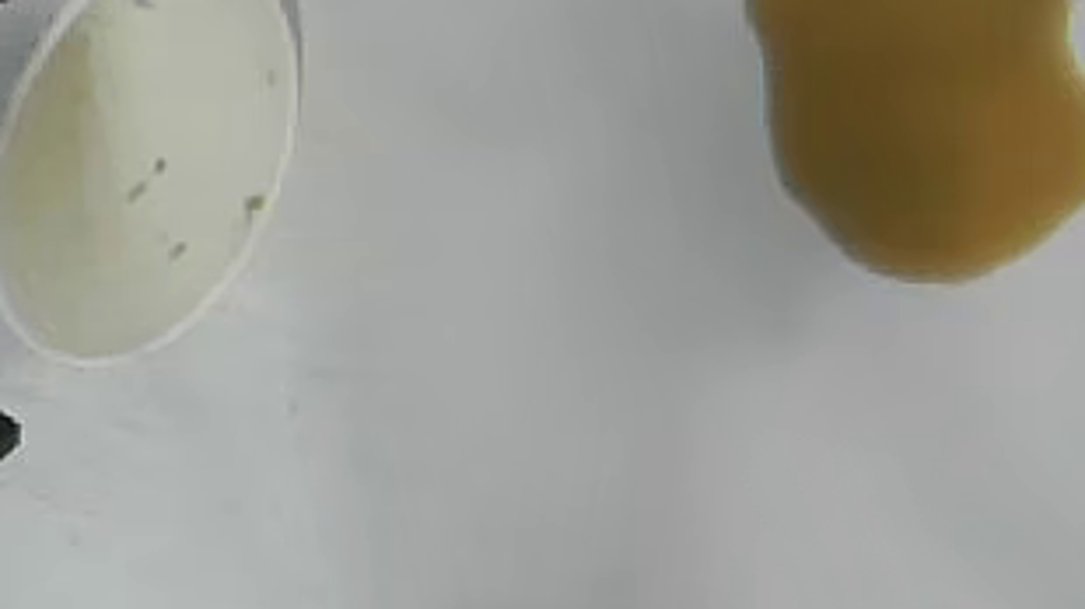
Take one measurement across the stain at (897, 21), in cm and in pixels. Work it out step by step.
Actual size ≈ 5.4 cm
Edges: (754, 21), (1069, 21)
Apparent size = 1069 - 754 = 315 px
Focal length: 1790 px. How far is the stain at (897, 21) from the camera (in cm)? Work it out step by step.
Depth = focal length · actual size / apparent size = 1790 · 5.4 / 315 = 30.7 cm
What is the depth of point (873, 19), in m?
0.317
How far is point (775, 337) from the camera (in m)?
0.338
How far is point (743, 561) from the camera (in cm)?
34.6
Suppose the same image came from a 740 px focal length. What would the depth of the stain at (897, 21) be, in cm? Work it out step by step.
Depth = focal length · actual size / apparent size = 740 · 5.4 / 315 = 12.7 cm
